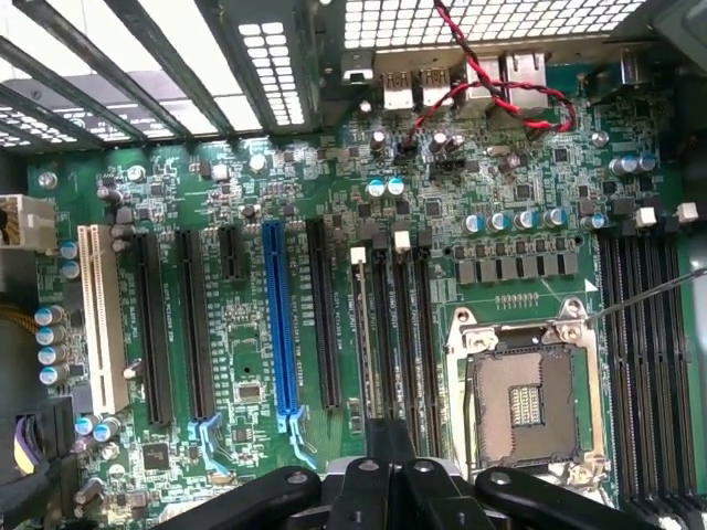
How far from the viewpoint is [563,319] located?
21.7cm

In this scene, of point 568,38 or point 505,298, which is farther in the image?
point 505,298

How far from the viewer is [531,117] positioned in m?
0.201

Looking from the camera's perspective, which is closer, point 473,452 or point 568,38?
point 568,38

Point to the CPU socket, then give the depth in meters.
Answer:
(529, 402), 0.216 meters

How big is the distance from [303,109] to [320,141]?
0.100 ft

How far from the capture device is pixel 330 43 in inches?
6.64

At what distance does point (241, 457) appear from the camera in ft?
0.692

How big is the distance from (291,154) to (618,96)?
0.530 feet

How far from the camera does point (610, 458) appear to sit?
0.218m

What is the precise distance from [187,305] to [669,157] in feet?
0.819

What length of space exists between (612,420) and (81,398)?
26.2cm

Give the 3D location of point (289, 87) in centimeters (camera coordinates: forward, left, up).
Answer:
(15.9, 2.3, 6.7)

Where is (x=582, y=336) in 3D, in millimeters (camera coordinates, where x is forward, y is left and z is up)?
(216, -115, -33)

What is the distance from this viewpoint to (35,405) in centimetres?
19.9

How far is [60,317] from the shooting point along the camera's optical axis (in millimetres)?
205

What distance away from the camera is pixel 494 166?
0.708ft
